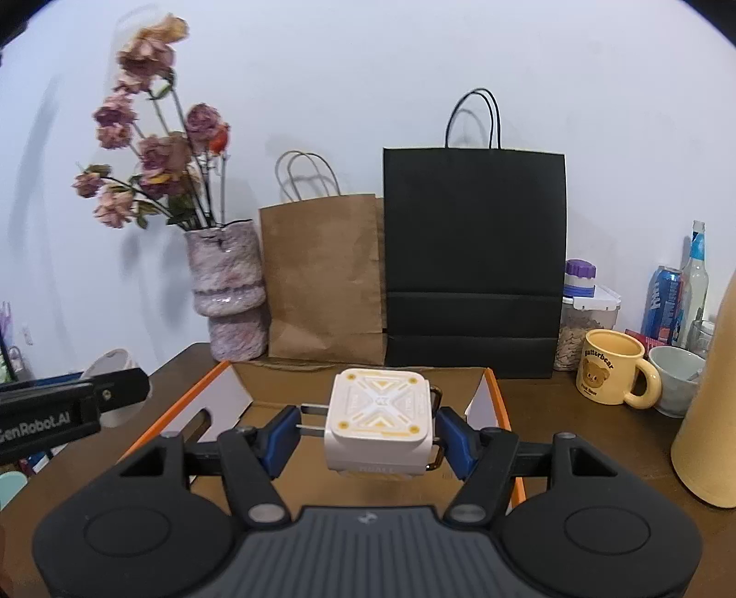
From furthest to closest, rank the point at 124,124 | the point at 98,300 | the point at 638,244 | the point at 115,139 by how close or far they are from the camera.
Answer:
the point at 98,300 > the point at 638,244 > the point at 115,139 > the point at 124,124

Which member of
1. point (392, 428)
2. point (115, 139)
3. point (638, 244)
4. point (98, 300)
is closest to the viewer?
point (392, 428)

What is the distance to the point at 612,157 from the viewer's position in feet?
1.373

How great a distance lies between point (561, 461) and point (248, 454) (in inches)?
3.14

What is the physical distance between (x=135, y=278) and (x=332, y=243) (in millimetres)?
544

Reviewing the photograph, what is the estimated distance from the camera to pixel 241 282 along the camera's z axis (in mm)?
521

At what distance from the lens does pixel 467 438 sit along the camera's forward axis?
0.334 ft

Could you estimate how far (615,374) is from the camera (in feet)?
1.180

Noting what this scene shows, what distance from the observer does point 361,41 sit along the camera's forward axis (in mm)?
420

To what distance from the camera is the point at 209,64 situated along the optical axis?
1.525ft

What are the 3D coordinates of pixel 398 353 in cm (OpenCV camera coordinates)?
(4.1, 3.0, 49.7)

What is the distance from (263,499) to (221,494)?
27.1cm

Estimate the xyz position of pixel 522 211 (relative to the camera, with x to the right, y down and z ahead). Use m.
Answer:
(0.199, -0.157, 0.394)

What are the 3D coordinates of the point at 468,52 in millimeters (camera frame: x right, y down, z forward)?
(162, -457, 400)

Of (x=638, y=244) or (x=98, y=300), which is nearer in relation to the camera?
(x=638, y=244)

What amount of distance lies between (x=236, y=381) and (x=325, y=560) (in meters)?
0.413

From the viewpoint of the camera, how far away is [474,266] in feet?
1.424

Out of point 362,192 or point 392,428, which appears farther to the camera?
point 362,192

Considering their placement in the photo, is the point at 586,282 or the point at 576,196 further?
the point at 576,196

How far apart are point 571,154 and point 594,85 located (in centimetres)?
15.4

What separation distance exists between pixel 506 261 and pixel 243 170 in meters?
0.474

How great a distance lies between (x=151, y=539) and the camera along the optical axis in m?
0.041

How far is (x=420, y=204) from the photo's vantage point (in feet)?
1.384
